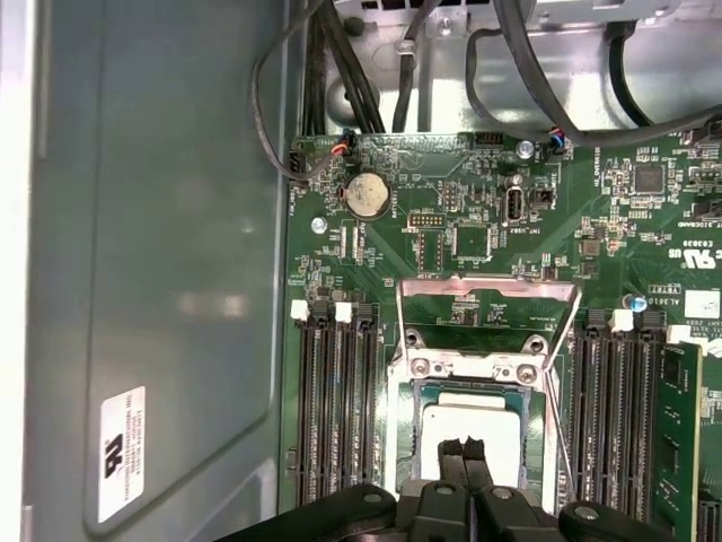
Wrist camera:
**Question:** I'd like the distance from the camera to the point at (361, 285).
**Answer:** 21.2 cm

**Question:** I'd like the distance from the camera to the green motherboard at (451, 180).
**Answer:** 20.5 cm

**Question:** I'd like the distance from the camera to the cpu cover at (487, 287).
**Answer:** 14.7 cm

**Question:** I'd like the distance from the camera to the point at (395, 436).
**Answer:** 20.8 cm

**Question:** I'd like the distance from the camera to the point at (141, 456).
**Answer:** 12.0 cm

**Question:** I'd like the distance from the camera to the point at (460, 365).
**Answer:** 19.9 cm

